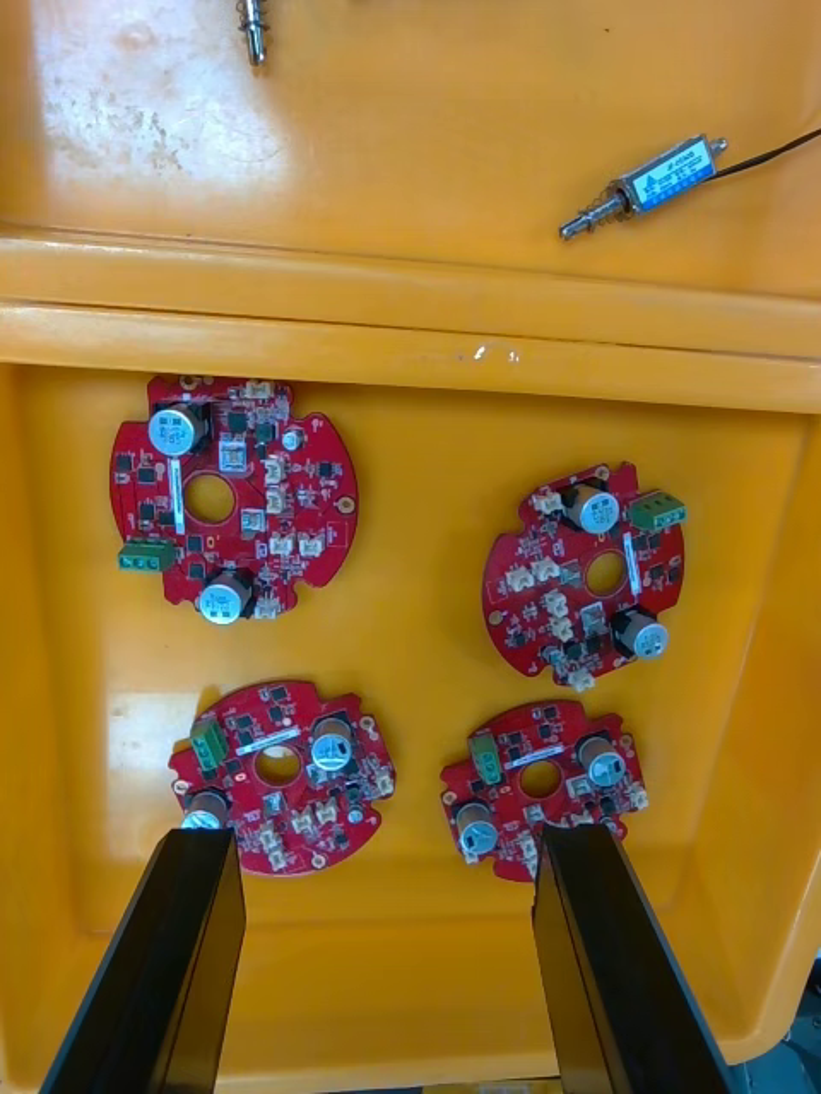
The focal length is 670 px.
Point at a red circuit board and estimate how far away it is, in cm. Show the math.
Location: (654, 571)
Opposite edges: (494, 642), (641, 531)
Span in pixels = √((641 − 494)² + (642 − 531)²) = 184 px
Physical span ≈ 7.5 cm
Distance from the camera = focal length × physical span ÷ span in pixels = 670 × 7.5 ÷ 184 = 27.3 cm
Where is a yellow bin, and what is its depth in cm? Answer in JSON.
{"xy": [392, 217], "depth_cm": 22.6}
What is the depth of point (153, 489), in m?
0.244
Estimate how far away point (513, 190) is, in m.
0.228
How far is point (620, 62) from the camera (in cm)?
21.8
